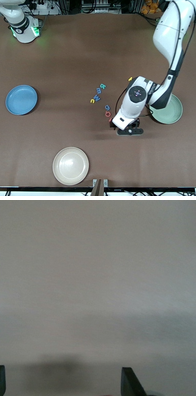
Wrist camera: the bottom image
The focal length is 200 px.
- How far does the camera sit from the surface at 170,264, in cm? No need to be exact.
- Approximately 24 cm.
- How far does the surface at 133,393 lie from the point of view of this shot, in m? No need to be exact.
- Approximately 0.12 m.
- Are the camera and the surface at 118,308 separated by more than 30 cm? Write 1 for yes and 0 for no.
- 0
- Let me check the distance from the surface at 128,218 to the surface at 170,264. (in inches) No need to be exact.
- Approximately 3 in.
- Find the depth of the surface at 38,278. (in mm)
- Approximately 215 mm.
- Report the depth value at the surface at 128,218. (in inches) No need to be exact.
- Approximately 9 in.
